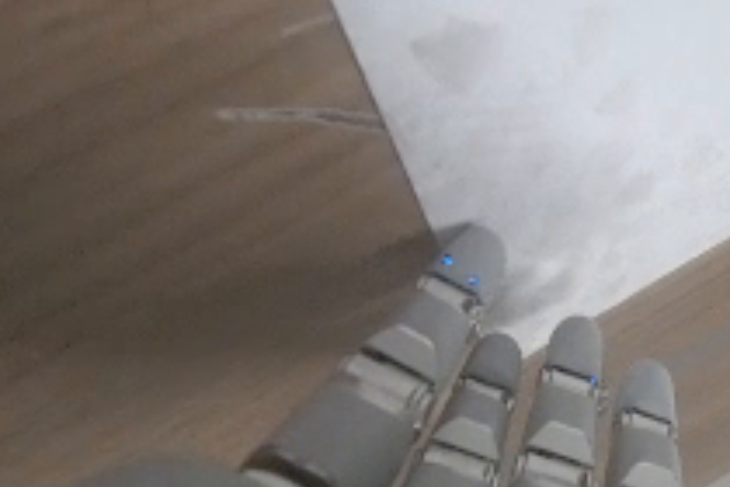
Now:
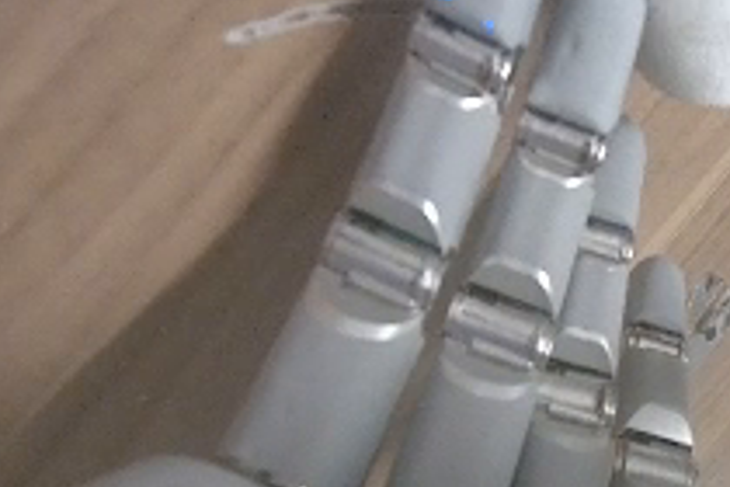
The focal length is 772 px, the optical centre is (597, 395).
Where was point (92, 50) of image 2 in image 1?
[93, 97]
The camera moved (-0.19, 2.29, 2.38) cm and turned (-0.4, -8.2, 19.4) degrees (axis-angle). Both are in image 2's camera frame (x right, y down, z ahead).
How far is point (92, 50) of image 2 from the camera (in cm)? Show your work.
Same point in image 1: (93, 97)
Lens distortion: small, but non-square pixels can throw off triangulation
Estimated depth ≈ 9.6 cm
